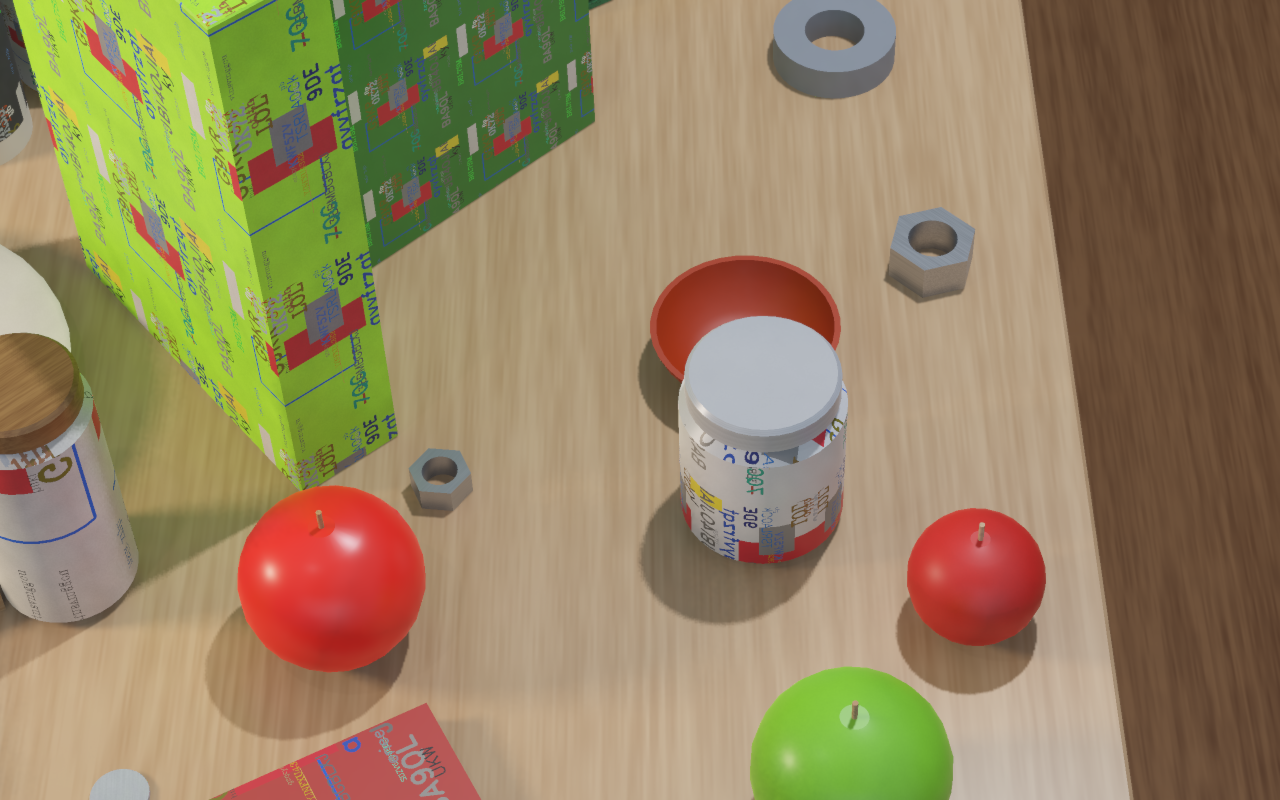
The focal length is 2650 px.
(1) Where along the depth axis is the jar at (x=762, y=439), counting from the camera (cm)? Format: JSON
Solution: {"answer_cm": 114.1}
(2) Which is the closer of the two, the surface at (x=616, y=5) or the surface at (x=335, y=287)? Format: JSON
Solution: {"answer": "surface at (x=335, y=287)"}
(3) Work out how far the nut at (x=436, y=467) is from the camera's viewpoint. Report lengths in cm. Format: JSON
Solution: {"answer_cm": 124.7}
